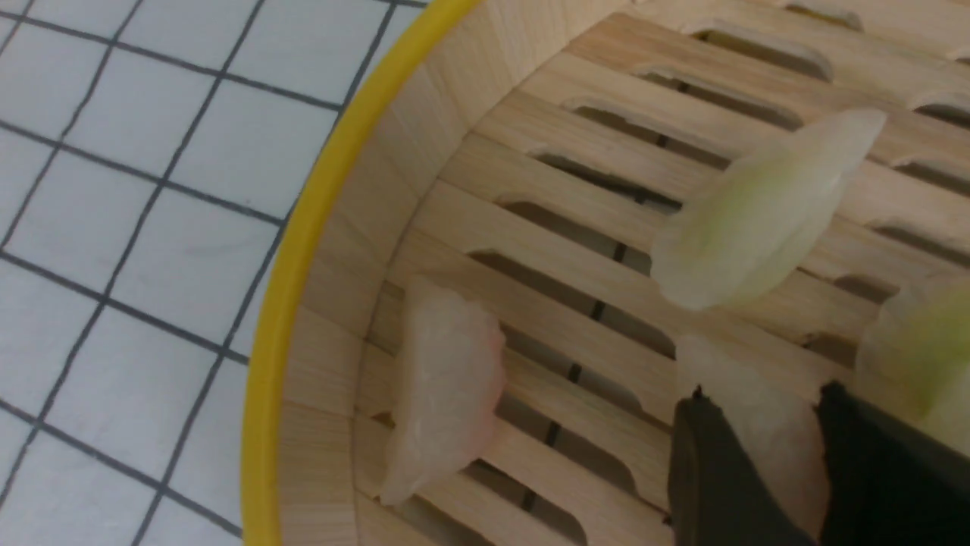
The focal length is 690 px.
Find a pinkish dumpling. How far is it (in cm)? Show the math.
Pixel: (449, 357)
Opposite edges: (438, 478), (459, 295)
Apparent size = sqrt((459 - 438)^2 + (478 - 295)^2) = 184 px
True size: about 3.7 cm
Depth = focal length * true size / apparent size = 690 * 3.7 / 184 = 13.9 cm
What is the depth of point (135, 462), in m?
0.194
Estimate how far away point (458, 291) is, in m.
0.149
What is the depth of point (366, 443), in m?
0.142
